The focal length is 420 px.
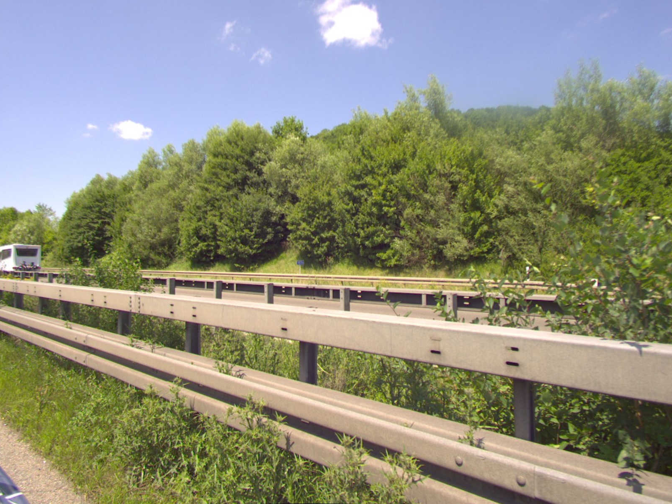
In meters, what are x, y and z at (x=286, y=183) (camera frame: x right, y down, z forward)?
(-4.41, -5.84, 36.69)

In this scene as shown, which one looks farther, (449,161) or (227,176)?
(227,176)

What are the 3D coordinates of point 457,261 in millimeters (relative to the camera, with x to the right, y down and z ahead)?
(7026, 540, 24800)

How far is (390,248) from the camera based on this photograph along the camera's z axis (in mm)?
28548

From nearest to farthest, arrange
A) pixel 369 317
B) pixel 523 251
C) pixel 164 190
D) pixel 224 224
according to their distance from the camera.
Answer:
pixel 369 317 → pixel 523 251 → pixel 224 224 → pixel 164 190

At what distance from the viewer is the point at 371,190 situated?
2755 cm

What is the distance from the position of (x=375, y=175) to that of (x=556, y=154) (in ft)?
38.6

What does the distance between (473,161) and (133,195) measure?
46431 millimetres

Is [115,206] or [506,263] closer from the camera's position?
[506,263]

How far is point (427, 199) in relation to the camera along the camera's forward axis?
23.7m

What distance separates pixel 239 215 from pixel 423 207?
53.0 ft

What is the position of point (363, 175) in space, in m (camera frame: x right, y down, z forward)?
(1.88, -5.04, 28.62)

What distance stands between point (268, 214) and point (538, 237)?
71.3 ft

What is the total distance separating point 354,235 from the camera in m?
28.9

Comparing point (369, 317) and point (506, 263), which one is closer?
point (369, 317)

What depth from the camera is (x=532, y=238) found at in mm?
22133

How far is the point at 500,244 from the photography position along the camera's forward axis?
2301cm

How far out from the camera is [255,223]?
35.3 metres

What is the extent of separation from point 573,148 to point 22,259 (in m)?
42.6

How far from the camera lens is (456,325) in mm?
9925

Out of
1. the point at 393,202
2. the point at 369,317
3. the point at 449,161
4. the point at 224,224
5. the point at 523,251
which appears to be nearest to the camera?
the point at 369,317

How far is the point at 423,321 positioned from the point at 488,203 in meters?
14.5

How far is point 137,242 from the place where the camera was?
4314cm
